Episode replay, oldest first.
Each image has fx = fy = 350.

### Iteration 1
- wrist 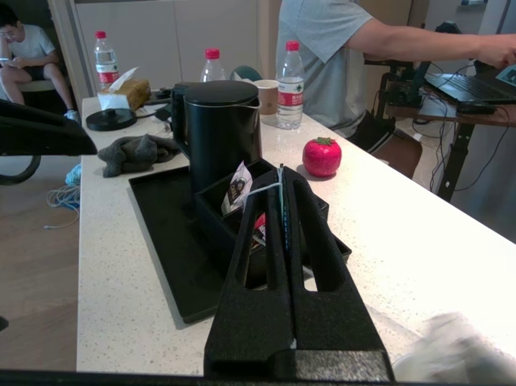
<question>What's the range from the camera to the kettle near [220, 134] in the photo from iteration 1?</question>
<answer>54.1 cm.</answer>
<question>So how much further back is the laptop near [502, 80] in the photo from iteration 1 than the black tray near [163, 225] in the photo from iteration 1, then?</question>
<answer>73.8 cm.</answer>

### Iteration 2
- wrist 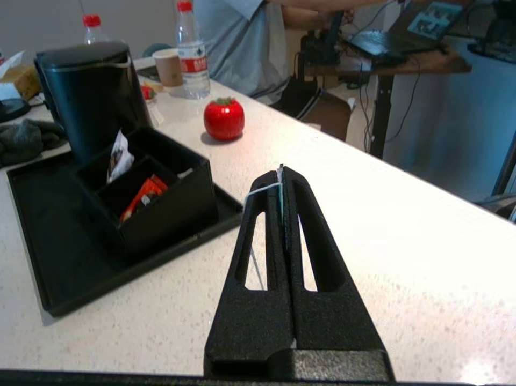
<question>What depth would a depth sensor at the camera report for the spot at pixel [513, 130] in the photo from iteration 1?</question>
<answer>148.5 cm.</answer>
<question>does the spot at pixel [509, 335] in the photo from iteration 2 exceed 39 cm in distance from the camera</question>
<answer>Nope.</answer>

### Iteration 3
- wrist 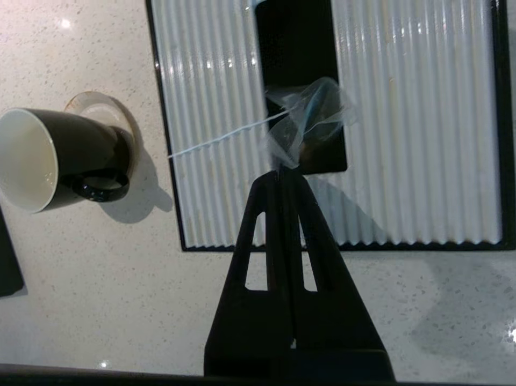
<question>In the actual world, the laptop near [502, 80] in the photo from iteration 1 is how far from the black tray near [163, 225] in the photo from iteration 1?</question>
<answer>138.2 cm.</answer>
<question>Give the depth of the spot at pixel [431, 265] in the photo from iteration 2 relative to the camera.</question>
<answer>36.5 cm.</answer>
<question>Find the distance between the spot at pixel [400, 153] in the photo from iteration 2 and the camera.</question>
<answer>181.5 cm.</answer>
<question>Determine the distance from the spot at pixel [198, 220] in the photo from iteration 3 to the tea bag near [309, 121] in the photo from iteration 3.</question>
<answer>6.7 cm.</answer>
